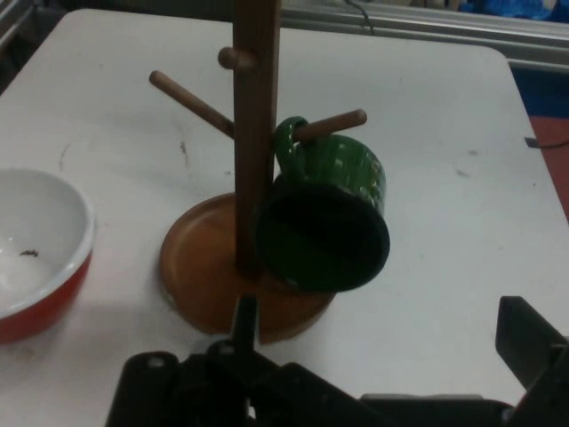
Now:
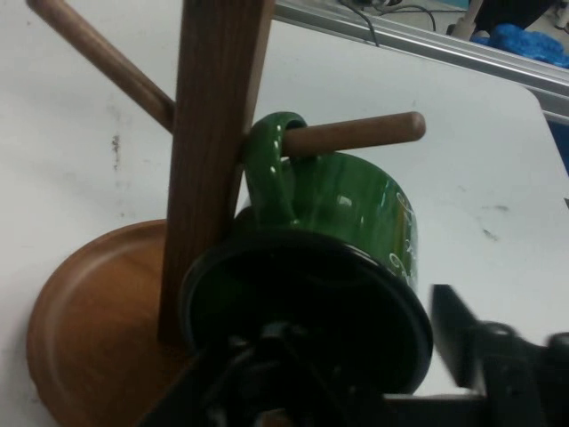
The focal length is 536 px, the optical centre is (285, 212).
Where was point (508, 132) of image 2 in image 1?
[479, 91]
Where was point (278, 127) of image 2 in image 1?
[290, 126]
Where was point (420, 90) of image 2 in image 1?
[406, 67]
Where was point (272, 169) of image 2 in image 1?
[289, 151]
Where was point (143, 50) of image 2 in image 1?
[187, 72]
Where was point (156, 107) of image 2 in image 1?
[222, 126]
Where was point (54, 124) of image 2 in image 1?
[138, 140]
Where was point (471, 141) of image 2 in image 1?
[449, 104]
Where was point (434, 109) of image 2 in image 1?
[418, 82]
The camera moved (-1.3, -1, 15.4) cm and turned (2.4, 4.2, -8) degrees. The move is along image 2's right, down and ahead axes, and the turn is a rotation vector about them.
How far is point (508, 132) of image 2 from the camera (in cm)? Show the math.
Same point in image 1: (479, 91)
Lens distortion: small
Corrected for the turn = (479, 91) rotated by (-2.4, -4.2, 8) degrees = (447, 141)
Parallax in x = 447 - 508 = -61 px
Pixels from centre = 447 - 285 = 162 px
Depth = (focal length * move right - pixels from centre * move ahead) / parallax = (536 * (-1.3) - 162 * 15.4) / (-61) = (-696.8 - 2494.8) / (-61) = -3191.6 / (-61) = 52.3 cm
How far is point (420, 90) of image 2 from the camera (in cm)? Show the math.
Same point in image 1: (406, 67)
Lens distortion: small
Corrected for the turn = (406, 67) rotated by (-2.4, -4.2, 8) degrees = (381, 108)
Parallax in x = 381 - 420 = -39 px
Pixels from centre = 381 - 285 = 96 px
Depth = (focal length * move right - pixels from centre * move ahead) / parallax = (536 * (-1.3) - 96 * 15.4) / (-39) = (-696.8 - 1478.4) / (-39) = -2175.2 / (-39) = 55.8 cm
